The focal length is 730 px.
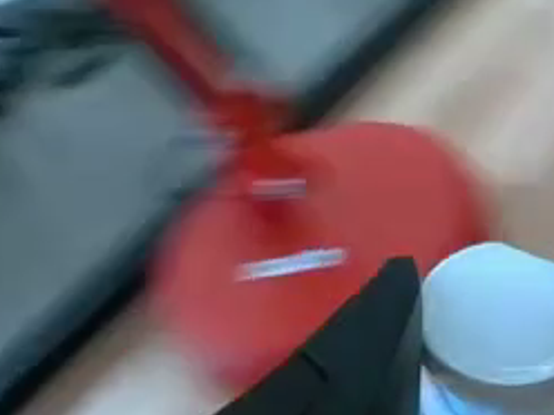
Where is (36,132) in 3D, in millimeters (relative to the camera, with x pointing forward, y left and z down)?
(2490, 735, -242)

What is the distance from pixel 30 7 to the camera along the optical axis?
120.47 inches

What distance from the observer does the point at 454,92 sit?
39.7cm

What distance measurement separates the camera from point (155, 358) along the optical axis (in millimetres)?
339

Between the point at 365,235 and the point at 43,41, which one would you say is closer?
the point at 365,235

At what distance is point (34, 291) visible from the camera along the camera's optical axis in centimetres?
188.2

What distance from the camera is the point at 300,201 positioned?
1.092 ft

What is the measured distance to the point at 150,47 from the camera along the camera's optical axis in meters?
0.285

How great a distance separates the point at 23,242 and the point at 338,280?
6.206 ft

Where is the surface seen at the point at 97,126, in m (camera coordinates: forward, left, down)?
(2.389, 0.534, -0.255)

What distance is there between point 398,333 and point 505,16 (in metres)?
0.402

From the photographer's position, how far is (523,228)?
1.001ft

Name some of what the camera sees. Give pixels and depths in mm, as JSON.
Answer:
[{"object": "white-capped paint bottle", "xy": [497, 362], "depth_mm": 96}]

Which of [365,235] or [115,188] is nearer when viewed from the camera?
[365,235]

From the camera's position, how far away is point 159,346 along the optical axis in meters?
0.342

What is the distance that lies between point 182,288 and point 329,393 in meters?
0.261

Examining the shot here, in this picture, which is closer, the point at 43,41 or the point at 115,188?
the point at 115,188

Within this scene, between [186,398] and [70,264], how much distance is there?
65.39 inches
